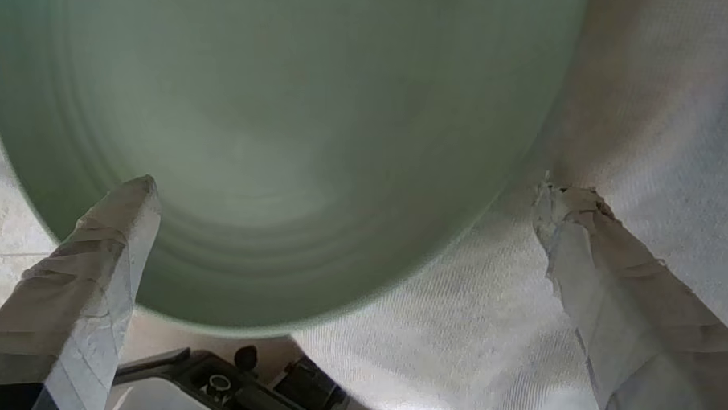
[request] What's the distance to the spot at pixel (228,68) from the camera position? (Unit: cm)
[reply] 15
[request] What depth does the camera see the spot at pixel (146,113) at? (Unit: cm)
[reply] 17
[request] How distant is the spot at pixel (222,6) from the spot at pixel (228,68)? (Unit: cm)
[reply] 2
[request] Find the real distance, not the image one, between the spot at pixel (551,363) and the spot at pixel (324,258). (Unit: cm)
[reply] 7
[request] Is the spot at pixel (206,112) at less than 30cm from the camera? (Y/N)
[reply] Y
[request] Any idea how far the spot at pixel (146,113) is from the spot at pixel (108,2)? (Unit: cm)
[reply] 4
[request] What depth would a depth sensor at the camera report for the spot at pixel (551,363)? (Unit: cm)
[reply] 14
